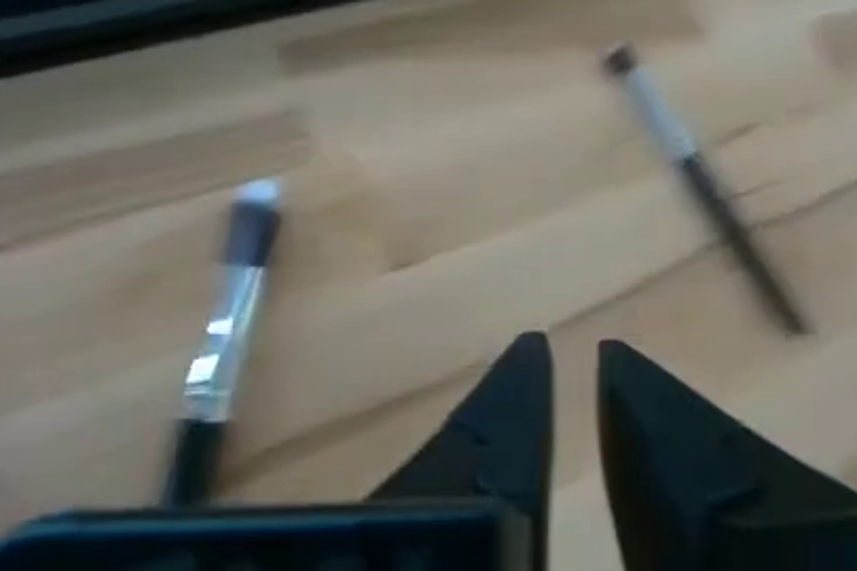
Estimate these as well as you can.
Operator: Tell me the distance from the viewpoint to the brush at (252, 220). Reply in plain English.
Robot: I'd say 21.6 cm.
Operator: Give the horizontal offset in the image from the fingertips to the brush at (252, 220). Reply in plain English.
Robot: Roughly 9.5 cm left.
